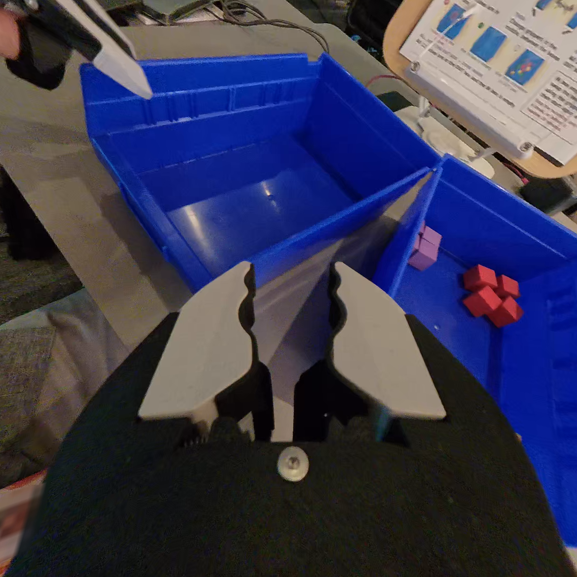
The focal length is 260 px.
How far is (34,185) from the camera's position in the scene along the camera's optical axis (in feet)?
0.848

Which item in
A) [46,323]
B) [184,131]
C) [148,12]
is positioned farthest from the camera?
[148,12]

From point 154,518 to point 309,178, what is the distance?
38.1 centimetres

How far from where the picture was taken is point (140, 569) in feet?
0.130

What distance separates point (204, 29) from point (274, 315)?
562 mm

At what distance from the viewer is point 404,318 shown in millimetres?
91

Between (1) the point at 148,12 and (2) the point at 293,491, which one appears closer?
(2) the point at 293,491

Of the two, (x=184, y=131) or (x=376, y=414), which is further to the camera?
(x=184, y=131)

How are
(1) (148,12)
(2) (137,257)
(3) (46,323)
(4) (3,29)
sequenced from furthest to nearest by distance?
(1) (148,12) > (3) (46,323) > (2) (137,257) > (4) (3,29)

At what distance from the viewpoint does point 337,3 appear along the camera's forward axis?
9.316 feet

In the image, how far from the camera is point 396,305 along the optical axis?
97 mm

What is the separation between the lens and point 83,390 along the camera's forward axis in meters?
0.308

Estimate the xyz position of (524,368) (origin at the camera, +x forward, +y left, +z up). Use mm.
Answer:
(288, -262, -87)

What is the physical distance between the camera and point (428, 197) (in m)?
0.250

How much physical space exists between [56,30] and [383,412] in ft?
0.869

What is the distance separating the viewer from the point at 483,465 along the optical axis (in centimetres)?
5.4

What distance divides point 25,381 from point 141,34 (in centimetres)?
52.2

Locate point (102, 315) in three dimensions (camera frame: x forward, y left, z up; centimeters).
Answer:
(34.6, 24.0, -3.4)

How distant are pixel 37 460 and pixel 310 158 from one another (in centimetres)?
47.1

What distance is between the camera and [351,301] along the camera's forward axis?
0.323ft

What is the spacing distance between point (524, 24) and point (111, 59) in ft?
1.588

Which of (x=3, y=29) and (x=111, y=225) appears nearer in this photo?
(x=3, y=29)

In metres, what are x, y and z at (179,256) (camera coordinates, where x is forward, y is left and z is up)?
(0.204, 0.083, 0.025)
